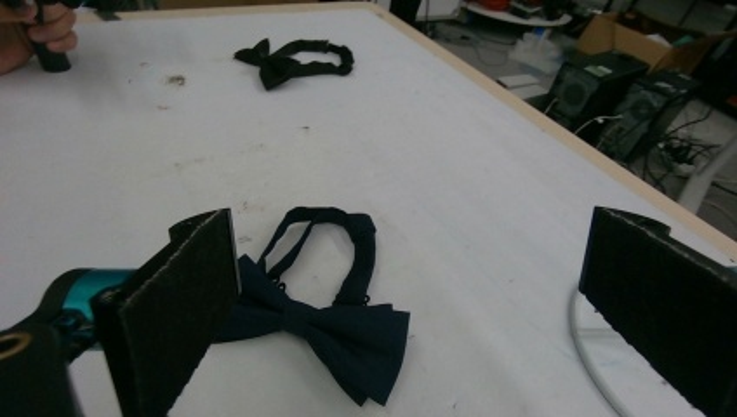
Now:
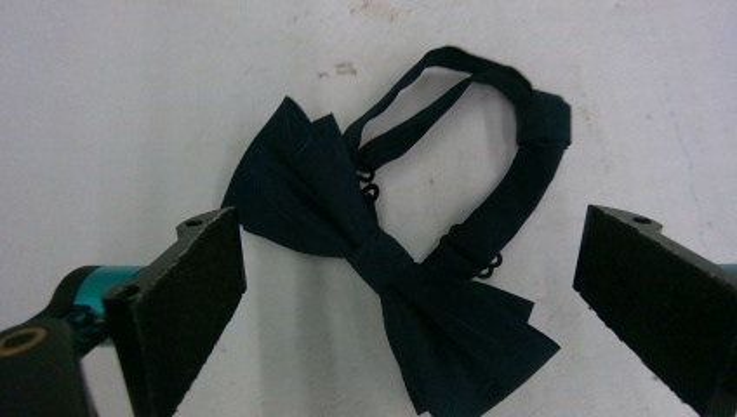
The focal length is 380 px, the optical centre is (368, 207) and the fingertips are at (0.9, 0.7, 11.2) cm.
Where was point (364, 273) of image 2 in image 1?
[291, 327]
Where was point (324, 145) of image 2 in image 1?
[248, 269]
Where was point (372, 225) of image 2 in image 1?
[287, 298]
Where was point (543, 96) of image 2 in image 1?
[353, 215]
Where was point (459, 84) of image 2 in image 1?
[309, 225]
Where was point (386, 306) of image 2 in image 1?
[312, 340]
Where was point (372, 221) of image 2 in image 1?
[286, 297]
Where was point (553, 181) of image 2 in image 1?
[377, 249]
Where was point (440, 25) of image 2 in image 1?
[289, 204]
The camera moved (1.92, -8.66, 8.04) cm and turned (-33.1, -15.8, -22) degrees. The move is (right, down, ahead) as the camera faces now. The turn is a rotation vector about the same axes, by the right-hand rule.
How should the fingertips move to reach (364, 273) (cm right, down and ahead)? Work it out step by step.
Match in image 1: (291, 327)
Lens distortion: small
Without the rotation = (291, 327) rotated by (33.1, 15.8, 22) degrees = (401, 88)
Shift in y = 88 - 273 = -185 px
Pixels from centre = 88 - 207 = -119 px
Depth = (focal length * move down - pixels from centre * move ahead) / shift = (380 * (-8.66) - (-119) * 8.04) / (-185) = (-3290.8 - (-956.76)) / (-185) = -2334.04 / (-185) = 12.6 cm
Right of the camera = (x - centre x) * depth / focal length = (364 - 368) * 12.6 / 380 = -0.1 cm
Down from the camera = (y - centre y) * depth / focal length = (273 - 207) * 12.6 / 380 = 2.2 cm
Offset = (right, down, depth) - fingertips = (-0.1, 2.2, 12.6) - (0.9, 0.7, 11.2) = (-1.0, 1.5, 1.4) cm
If I closed now, would that point be between the fingertips? no
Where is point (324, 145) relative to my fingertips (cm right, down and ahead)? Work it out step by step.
Match in image 1: (248, 269)
Lens distortion: small
Without the rotation = (248, 269) rotated by (33.1, 15.8, 22) degrees = (380, 12)
Shift in y = 12 - 145 = -133 px
Pixels from centre = 12 - 207 = -195 px
Depth = (focal length * move down - pixels from centre * move ahead) / shift = (380 * (-8.66) - (-195) * 8.04) / (-133) = (-3290.8 - (-1567.8)) / (-133) = -1723 / (-133) = 13.0 cm
Right of the camera = (x - centre x) * depth / focal length = (324 - 368) * 13.0 / 380 = -1.5 cm
Down from the camera = (y - centre y) * depth / focal length = (145 - 207) * 13.0 / 380 = -2.1 cm
Offset = (right, down, depth) - fingertips = (-1.5, -2.1, 13.0) - (0.9, 0.7, 11.2) = (-2.4, -2.8, 1.8) cm
If I closed now, would that point be between the fingertips? no
